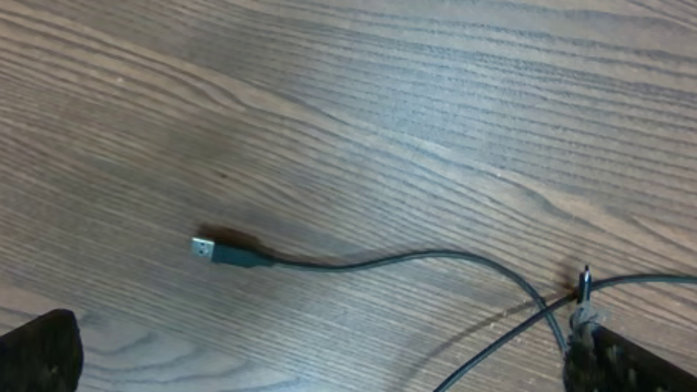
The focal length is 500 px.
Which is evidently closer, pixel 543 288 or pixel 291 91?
pixel 291 91

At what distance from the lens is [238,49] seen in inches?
11.23

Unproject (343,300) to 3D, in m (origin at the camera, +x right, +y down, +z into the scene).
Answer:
(-0.003, 0.064, 0.311)

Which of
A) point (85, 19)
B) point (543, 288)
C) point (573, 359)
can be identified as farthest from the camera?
point (543, 288)

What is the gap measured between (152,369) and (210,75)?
0.602ft

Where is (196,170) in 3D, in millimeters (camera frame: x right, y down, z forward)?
(-90, -15, 293)

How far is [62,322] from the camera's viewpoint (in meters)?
0.088

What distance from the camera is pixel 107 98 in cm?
28.4

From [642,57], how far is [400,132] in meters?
0.156

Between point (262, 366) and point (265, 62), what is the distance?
18.6 centimetres

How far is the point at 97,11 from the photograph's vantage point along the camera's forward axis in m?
0.276

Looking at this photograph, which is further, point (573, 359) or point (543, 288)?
point (543, 288)

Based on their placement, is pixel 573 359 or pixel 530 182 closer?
pixel 573 359

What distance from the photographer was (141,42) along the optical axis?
28.1cm

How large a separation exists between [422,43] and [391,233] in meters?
0.115

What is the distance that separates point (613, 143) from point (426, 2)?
0.144m

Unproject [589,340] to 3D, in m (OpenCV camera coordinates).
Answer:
(0.043, 0.026, 0.092)

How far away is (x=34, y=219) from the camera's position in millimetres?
290

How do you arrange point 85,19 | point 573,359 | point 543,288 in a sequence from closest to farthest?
point 573,359, point 85,19, point 543,288

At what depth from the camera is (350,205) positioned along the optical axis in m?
0.303

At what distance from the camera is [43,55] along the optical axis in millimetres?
278

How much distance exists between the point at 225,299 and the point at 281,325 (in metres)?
0.037

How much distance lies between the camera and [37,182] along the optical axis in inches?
11.31
